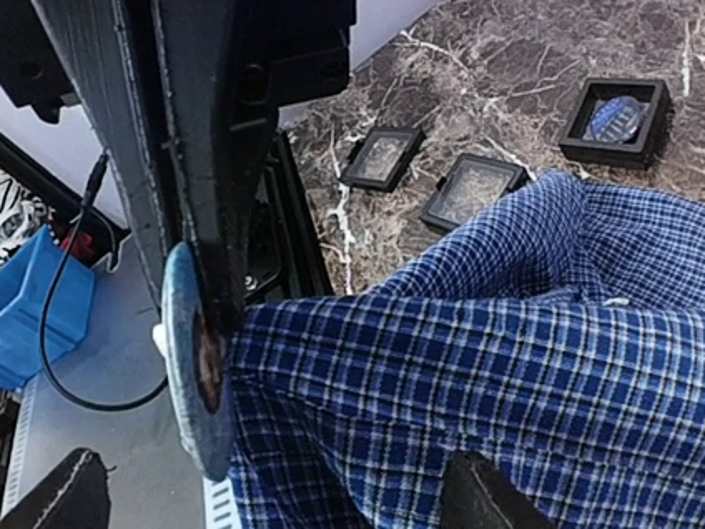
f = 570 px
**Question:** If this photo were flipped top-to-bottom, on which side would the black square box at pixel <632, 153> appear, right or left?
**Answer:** right

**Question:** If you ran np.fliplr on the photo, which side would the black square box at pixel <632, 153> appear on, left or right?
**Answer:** left

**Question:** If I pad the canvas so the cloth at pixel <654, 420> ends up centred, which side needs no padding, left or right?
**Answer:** left

